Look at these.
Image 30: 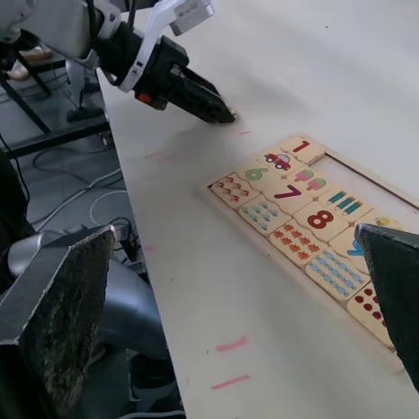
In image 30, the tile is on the right.
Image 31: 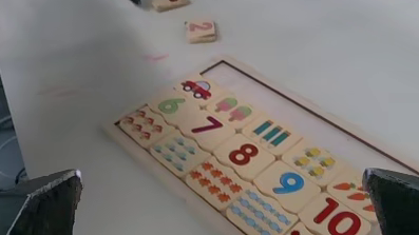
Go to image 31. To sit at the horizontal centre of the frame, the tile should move left.
